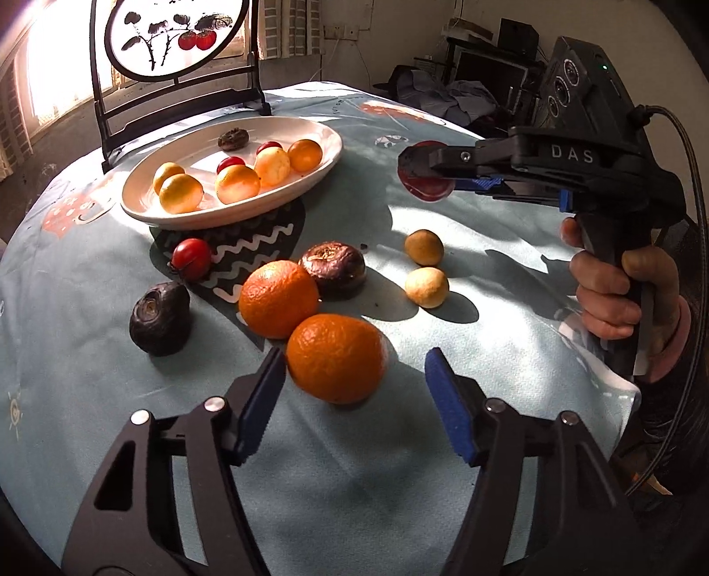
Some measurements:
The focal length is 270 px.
For horizontal centring in the image, the white plate at pixel column 198, row 153 has to move to the right.
toward the white plate at pixel column 198, row 153, the camera-relative depth direction for the orange at pixel column 336, row 356: farther
Moving the orange at pixel column 336, row 356 over to the white plate at pixel column 198, row 153 requires a horizontal shift in the frame to the left.
toward the dark purple fruit at pixel column 232, row 141, the camera-relative depth direction for the orange at pixel column 336, row 356: farther
The way the dark purple fruit at pixel column 232, row 141 must go, vertically in the frame, to land at the orange at pixel column 336, row 356 is down.
